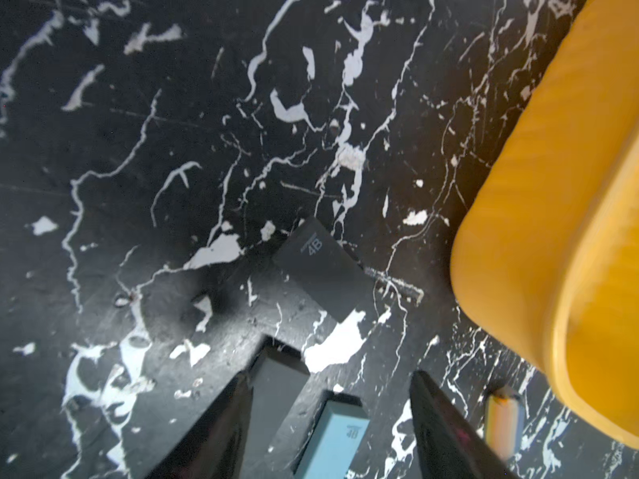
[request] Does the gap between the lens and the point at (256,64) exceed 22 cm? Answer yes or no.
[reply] no
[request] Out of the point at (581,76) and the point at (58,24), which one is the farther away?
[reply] the point at (581,76)
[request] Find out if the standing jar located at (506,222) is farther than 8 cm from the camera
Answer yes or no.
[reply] not visible
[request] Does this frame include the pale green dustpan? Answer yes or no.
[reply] no
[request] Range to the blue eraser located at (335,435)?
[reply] approx. 14.0 cm
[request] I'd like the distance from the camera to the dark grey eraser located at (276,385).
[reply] approx. 12.4 cm
